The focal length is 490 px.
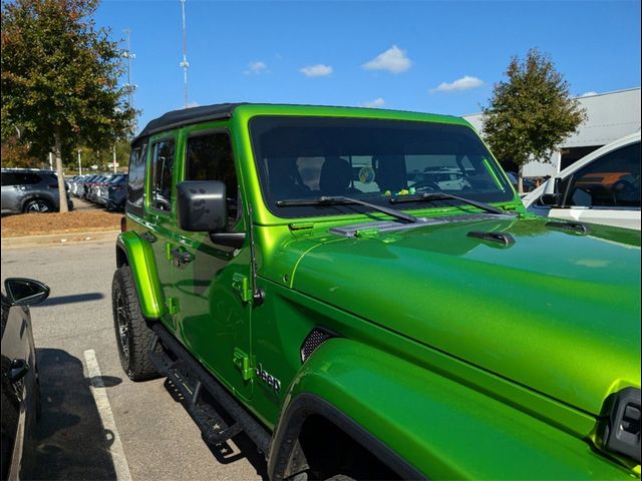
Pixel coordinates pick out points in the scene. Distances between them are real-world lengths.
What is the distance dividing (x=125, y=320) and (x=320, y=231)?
255 centimetres

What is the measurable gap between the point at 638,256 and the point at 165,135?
9.54 feet

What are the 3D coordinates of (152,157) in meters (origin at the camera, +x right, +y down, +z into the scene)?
(-1.27, -0.63, 3.72)

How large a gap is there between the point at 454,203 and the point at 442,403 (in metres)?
1.57

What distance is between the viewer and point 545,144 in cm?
1828

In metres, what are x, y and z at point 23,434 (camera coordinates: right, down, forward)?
(-1.22, 0.79, 2.01)

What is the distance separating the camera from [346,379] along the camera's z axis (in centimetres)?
148

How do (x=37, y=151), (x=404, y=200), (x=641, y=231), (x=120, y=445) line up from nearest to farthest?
(x=641, y=231) → (x=404, y=200) → (x=120, y=445) → (x=37, y=151)

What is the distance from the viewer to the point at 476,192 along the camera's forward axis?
282cm

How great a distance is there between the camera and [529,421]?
3.80 ft

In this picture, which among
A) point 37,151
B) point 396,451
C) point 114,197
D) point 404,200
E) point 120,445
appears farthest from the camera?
point 114,197

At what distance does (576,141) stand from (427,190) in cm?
2789

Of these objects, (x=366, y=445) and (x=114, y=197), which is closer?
(x=366, y=445)

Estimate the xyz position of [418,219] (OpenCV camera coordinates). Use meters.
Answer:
(0.46, -0.10, 2.29)

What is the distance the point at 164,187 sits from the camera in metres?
3.44

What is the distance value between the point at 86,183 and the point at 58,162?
1268 cm

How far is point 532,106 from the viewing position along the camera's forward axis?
1764cm

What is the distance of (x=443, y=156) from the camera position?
9.62 feet

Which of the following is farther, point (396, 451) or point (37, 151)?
point (37, 151)

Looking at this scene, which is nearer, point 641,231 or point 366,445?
point 366,445

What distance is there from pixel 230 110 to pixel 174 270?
120cm

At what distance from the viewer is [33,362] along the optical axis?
3051mm

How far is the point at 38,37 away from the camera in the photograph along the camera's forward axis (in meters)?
11.7
